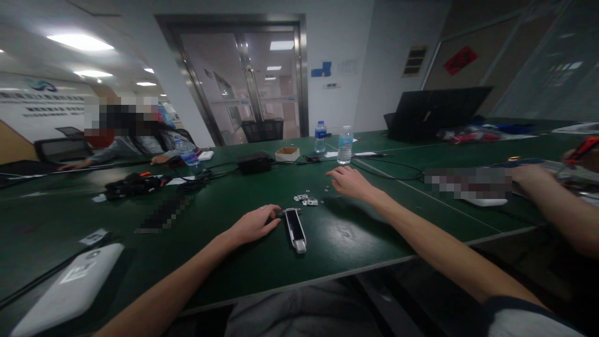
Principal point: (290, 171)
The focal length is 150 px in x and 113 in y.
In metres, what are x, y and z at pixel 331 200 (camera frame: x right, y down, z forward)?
(0.123, 0.116, 0.443)

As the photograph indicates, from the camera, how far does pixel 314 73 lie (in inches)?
92.52

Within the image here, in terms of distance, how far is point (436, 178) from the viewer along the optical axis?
0.484 m

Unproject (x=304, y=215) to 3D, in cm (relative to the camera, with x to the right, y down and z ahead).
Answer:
(3.8, 15.4, 38.8)

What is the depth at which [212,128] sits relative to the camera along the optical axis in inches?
103.72

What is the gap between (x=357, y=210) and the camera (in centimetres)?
39.3

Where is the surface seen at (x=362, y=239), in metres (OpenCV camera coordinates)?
(0.153, 0.192, 0.313)

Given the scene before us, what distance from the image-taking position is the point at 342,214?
38.3 centimetres

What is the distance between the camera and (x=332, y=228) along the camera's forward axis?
0.342 metres

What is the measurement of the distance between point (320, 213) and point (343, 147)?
40.1 cm

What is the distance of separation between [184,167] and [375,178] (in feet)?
3.350

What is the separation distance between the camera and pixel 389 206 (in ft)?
1.023

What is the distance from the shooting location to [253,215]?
1.109 feet

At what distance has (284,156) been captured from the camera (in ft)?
2.467

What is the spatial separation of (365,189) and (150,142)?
1.581m
